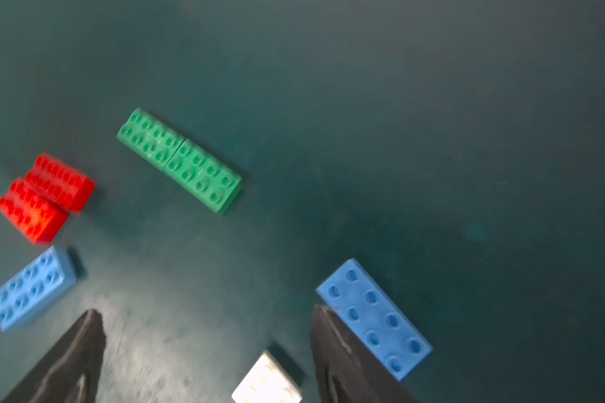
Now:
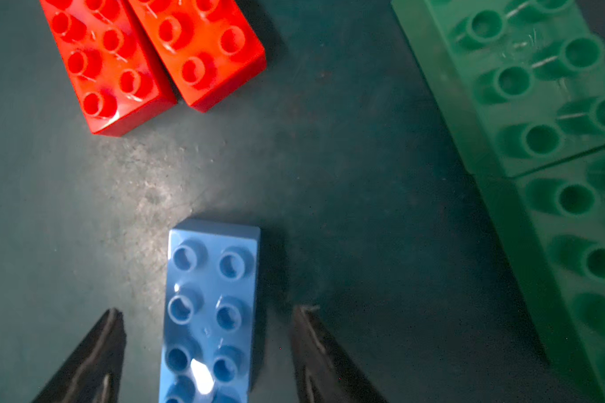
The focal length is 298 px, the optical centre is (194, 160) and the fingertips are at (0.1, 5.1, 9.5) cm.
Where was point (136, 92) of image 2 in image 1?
[46, 216]
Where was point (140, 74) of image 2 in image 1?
[45, 210]
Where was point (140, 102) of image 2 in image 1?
[49, 219]
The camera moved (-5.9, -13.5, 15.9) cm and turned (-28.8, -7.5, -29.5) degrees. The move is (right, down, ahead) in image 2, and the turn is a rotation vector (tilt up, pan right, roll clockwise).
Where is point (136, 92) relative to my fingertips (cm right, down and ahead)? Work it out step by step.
Same point in image 1: (46, 216)
Lens distortion: small, but non-square pixels can throw off triangulation
Depth: about 11.1 cm
Right of the camera = (x - centre x) * depth / focal length = (136 - 194) * 11.1 / 298 = -2.2 cm
Down from the camera = (y - centre y) * depth / focal length = (92 - 160) * 11.1 / 298 = -2.5 cm
From the fingertips = (right, down, depth) - fingertips = (-2.2, -2.5, 11.1) - (0.1, 5.1, 9.5) = (-2.3, -7.6, 1.6) cm
Between the fingers? no
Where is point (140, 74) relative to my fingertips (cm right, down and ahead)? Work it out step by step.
Same point in image 1: (45, 210)
Lens distortion: small, but non-square pixels can throw off triangulation
Depth: about 11.1 cm
Right of the camera: about -2.0 cm
Down from the camera: about -3.0 cm
From the fingertips = (right, down, depth) - fingertips = (-2.0, -3.0, 11.1) - (0.1, 5.1, 9.5) = (-2.1, -8.1, 1.6) cm
Between the fingers? no
